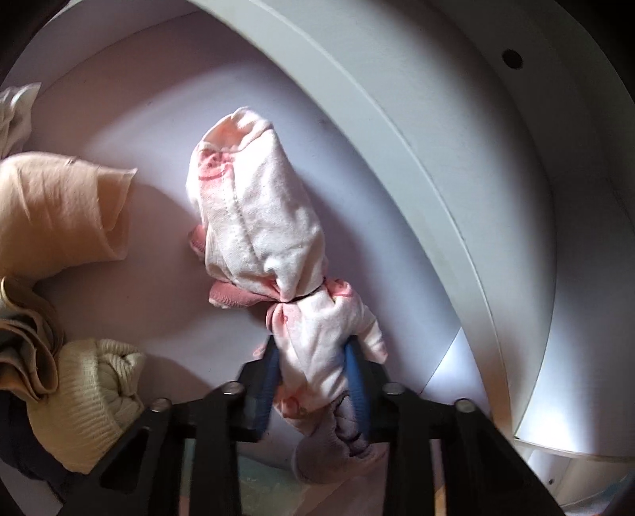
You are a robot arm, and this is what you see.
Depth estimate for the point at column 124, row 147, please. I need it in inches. Somewhere near 3.5 in.
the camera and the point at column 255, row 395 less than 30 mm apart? No
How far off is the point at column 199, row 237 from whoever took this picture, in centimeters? Around 10.9 cm.
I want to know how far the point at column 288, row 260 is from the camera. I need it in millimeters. 91 mm, roughly.
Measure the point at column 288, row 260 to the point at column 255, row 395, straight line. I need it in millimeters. Around 51 mm, point to point.
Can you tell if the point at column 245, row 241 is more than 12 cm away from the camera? No
